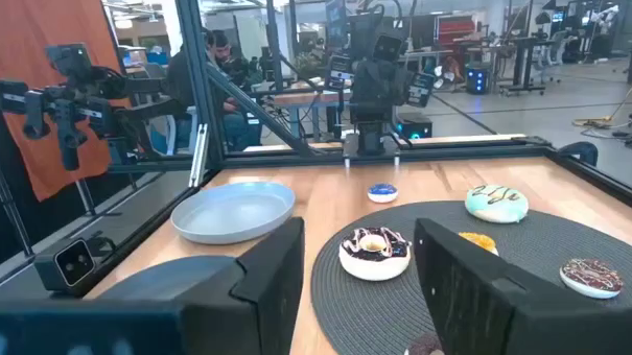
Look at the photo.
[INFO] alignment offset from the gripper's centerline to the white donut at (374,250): 44 mm right / 143 mm down.
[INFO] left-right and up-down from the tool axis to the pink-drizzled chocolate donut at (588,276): 247 mm right / 143 mm down.
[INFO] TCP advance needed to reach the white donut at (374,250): 231 mm.
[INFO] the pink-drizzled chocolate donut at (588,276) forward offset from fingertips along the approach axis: 182 mm.
